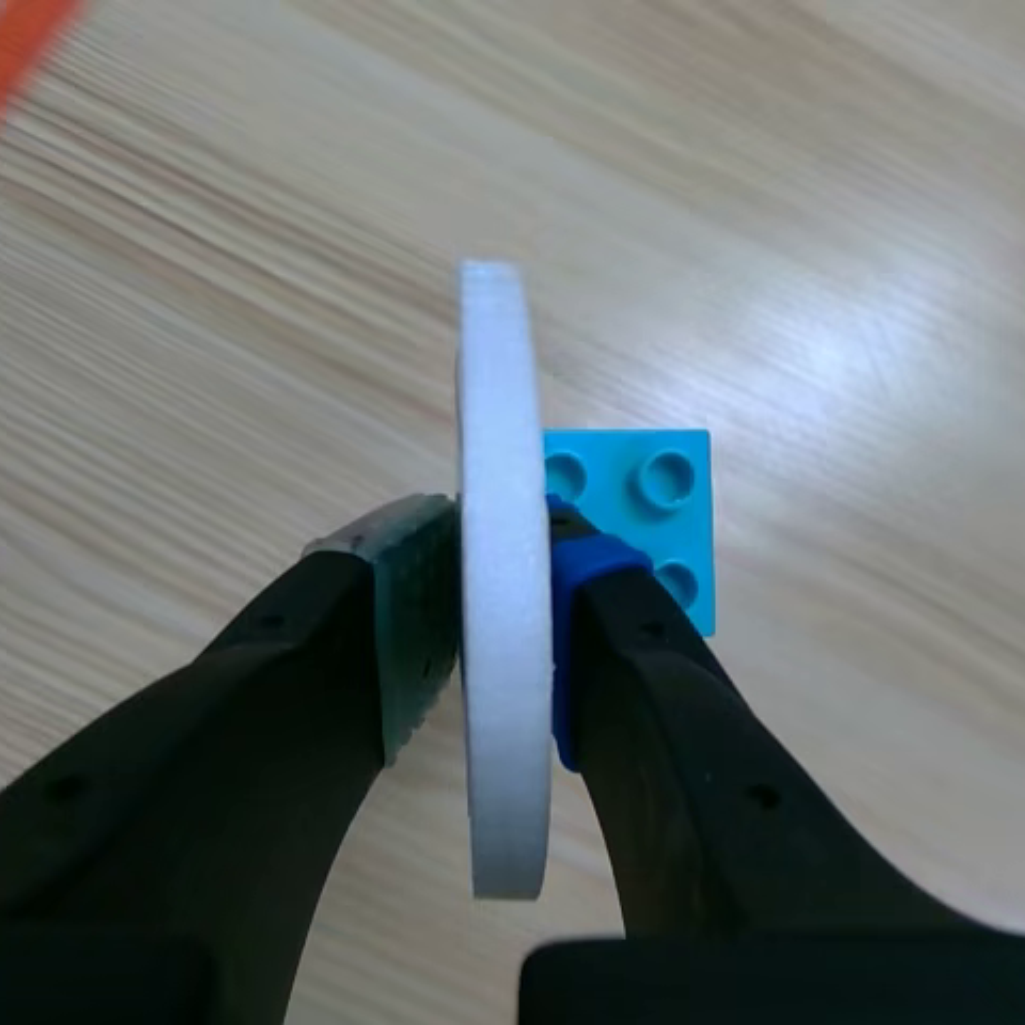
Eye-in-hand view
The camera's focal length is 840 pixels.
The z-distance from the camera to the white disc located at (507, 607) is eight centimetres.
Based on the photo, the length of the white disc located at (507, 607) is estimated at seven centimetres.
